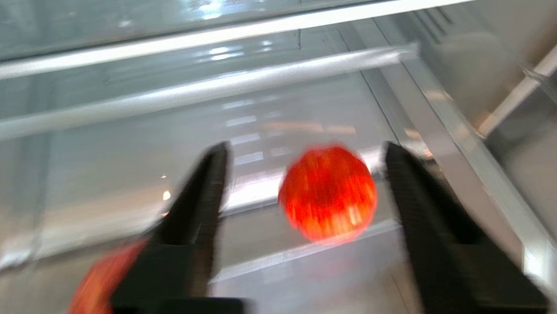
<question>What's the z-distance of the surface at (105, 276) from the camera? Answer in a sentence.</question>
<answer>The depth is 20.2 centimeters.</answer>
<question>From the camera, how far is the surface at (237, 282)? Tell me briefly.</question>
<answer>Roughly 33.9 centimeters from the viewpoint.</answer>
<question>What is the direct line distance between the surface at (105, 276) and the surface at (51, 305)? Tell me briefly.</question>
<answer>Looks like 16.4 centimeters.</answer>
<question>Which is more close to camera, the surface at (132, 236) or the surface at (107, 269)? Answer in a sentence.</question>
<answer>The surface at (107, 269) sits closer.</answer>
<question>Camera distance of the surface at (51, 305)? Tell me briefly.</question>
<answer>Somewhere near 30.3 centimeters.</answer>
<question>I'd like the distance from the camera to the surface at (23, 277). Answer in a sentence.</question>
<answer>It's roughly 31.6 centimeters from the lens.</answer>
